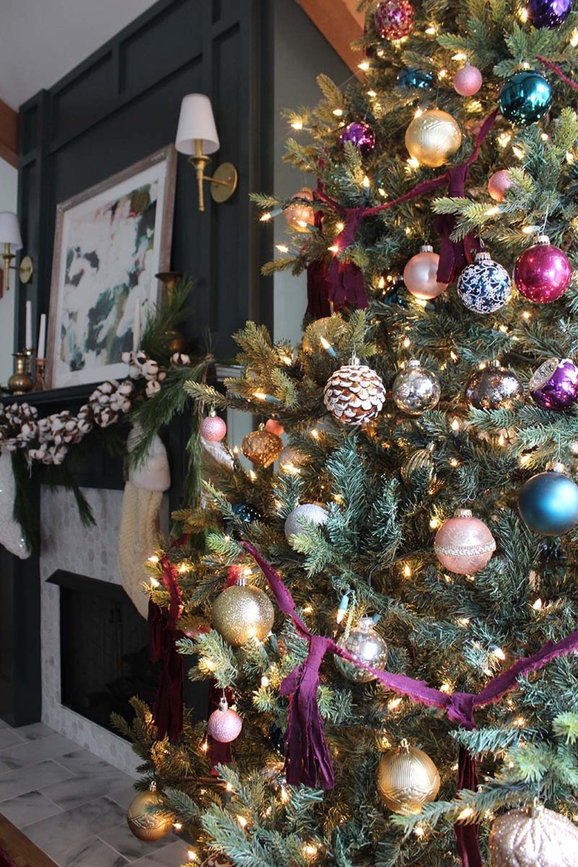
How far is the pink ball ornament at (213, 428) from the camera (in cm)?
126.1
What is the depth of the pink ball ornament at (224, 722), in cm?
96.7
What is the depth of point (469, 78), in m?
1.025
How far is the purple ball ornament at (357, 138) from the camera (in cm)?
120.4
